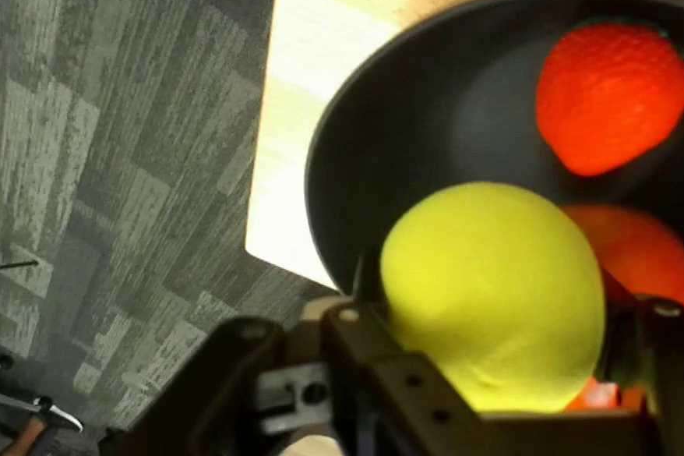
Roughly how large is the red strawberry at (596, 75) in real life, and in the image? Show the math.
True size ≈ 4.5 cm
Endpoints: (565, 34), (651, 147)
Apparent size = √((651 − 565)² + (147 − 34)²) = 142 px
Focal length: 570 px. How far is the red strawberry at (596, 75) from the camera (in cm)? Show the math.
Depth = focal length × true size / apparent size = 570 × 4.5 / 142 = 18.1 cm
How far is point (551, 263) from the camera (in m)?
0.139
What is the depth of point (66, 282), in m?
2.185
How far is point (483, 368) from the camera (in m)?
0.133
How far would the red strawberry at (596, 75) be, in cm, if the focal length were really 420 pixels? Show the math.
Depth = focal length × true size / apparent size = 420 × 4.5 / 142 = 13.3 cm
